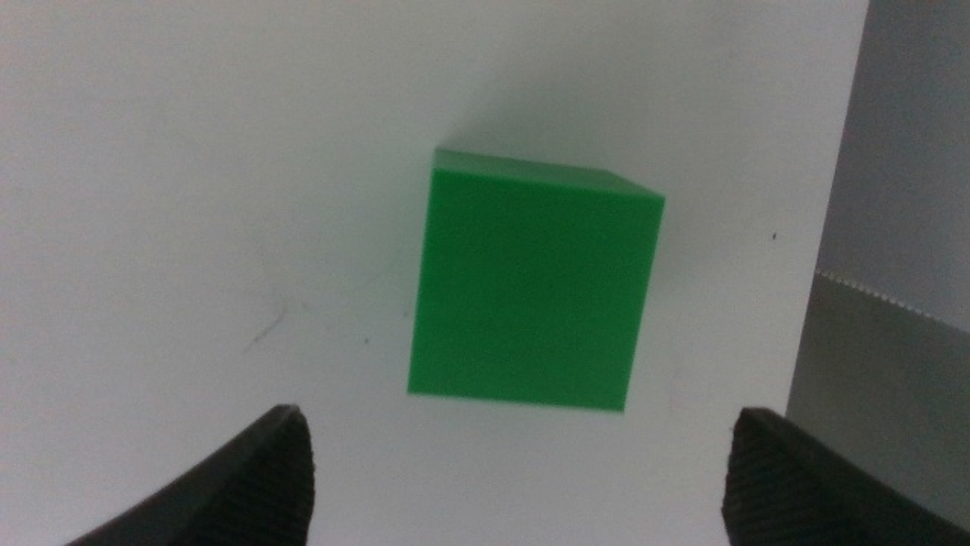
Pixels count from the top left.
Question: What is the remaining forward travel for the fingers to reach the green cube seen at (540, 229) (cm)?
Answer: ~3.5 cm

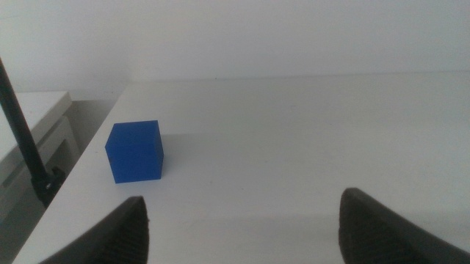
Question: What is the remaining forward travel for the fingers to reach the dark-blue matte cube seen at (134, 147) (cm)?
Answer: ~23.2 cm

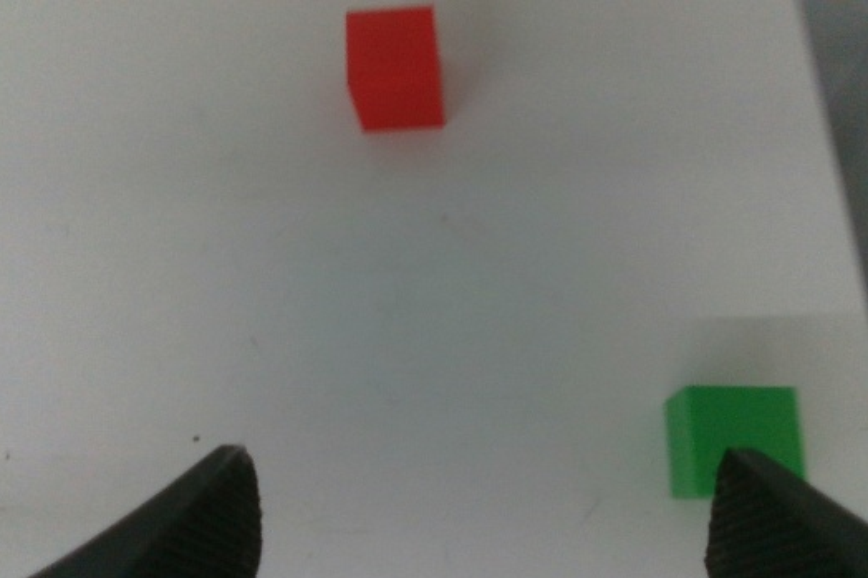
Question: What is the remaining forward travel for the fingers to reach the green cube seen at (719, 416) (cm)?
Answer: ~20.4 cm

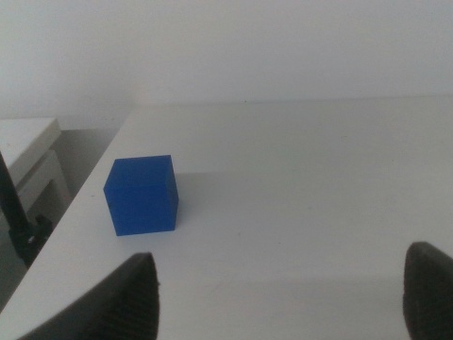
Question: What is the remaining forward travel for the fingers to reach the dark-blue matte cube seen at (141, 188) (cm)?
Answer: ~23.2 cm

